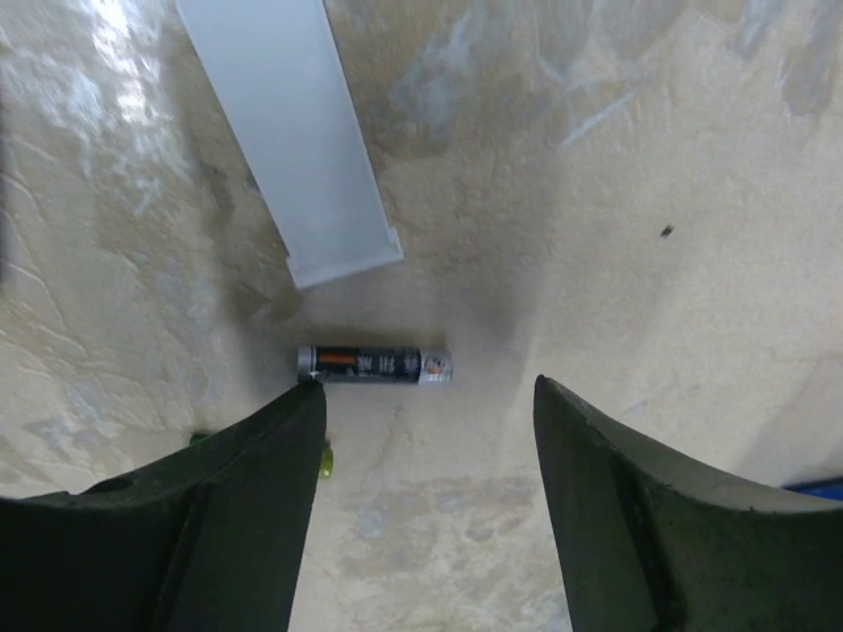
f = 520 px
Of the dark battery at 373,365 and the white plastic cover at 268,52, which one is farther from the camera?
The dark battery

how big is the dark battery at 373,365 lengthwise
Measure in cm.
Approx. 4.3 centimetres

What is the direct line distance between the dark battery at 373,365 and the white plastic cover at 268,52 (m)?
Approx. 0.078 metres

